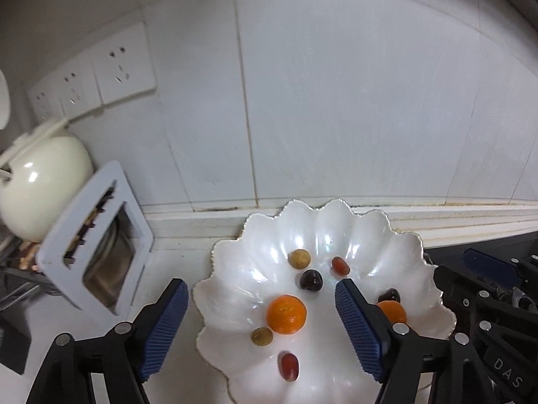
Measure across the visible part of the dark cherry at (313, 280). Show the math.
Real size ≈ 3.0 cm
Opposite edges: (300, 277), (323, 283)
Apparent size = √((323 − 300)² + (283 − 277)²) = 24 px
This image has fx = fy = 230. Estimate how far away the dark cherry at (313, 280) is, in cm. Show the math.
Distance = focal length × real size / apparent size = 230 × 3.0 / 24 = 28.8 cm
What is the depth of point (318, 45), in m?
0.197
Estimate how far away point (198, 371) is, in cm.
22.1
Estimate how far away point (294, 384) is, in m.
0.194
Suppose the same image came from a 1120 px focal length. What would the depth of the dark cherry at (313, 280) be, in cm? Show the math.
Distance = focal length × real size / apparent size = 1120 × 3.0 / 24 = 140.0 cm
